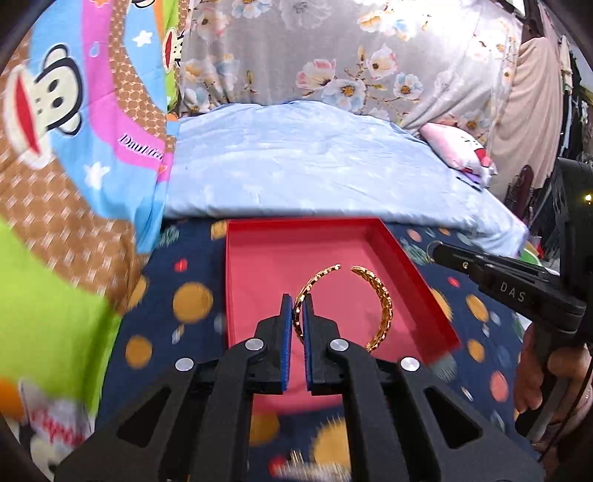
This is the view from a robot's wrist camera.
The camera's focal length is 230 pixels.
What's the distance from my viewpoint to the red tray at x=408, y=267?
Around 29.0 centimetres
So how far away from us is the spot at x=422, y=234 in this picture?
Around 43.2 centimetres
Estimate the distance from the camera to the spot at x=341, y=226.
Around 35.2 centimetres
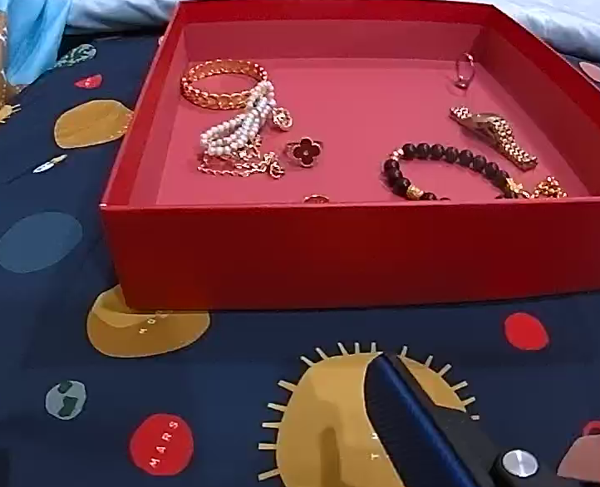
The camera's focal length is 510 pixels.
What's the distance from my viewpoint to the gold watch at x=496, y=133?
Around 27.6 centimetres
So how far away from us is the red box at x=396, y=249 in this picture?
Around 17.1 centimetres
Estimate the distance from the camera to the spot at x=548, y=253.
Around 17.9 centimetres
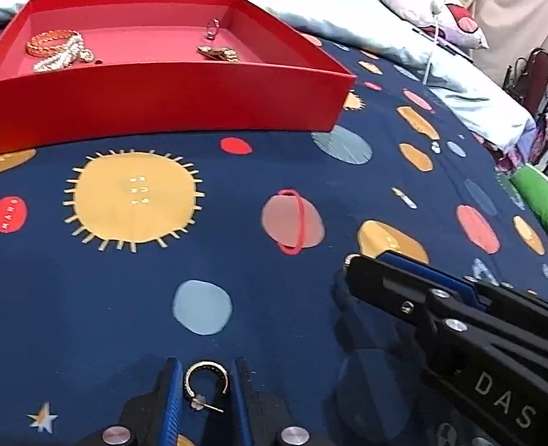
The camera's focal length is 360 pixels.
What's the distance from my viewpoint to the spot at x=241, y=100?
Around 21.5 centimetres
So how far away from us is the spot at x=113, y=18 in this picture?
Around 32.1 centimetres
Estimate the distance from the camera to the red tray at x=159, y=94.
Around 18.8 centimetres
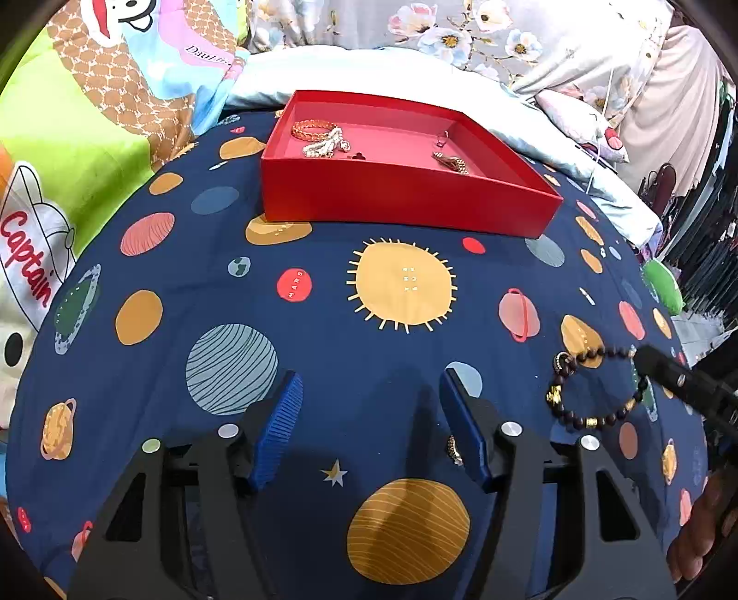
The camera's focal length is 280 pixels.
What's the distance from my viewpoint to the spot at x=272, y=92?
Around 33.0 centimetres
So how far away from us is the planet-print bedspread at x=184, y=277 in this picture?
Around 14.5 centimetres
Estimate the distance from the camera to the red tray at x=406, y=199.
Around 18.6 centimetres
